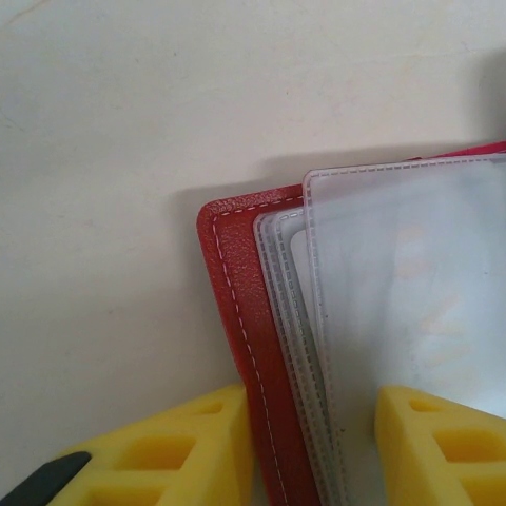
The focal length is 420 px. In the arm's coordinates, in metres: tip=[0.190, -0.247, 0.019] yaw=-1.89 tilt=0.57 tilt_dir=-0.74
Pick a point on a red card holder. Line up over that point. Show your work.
Red card holder: pixel (237, 265)
Going straight down, the gripper lands at: (317, 406)
Offset right in the picture: about -0.017 m
Offset up in the picture: about 0.032 m
Picture right, in the arm's axes = (cos(yaw), sin(yaw)) = (cos(-1.89), sin(-1.89)) = (-0.314, -0.949)
Picture up, in the arm's axes = (-sin(yaw), cos(yaw)) = (0.949, -0.314)
Move = offset right * picture right + offset up * picture up = -0.017 * (-0.314, -0.949) + 0.032 * (0.949, -0.314) = (0.036, 0.006) m
Target = tip + move = (0.190, -0.247) + (0.036, 0.006) = (0.226, -0.241) m
Length of the move = sqrt(0.036^2 + 0.006^2) = 0.036 m
Lined up before the move (within 0.02 m)? 0.036 >= 0.02, so no
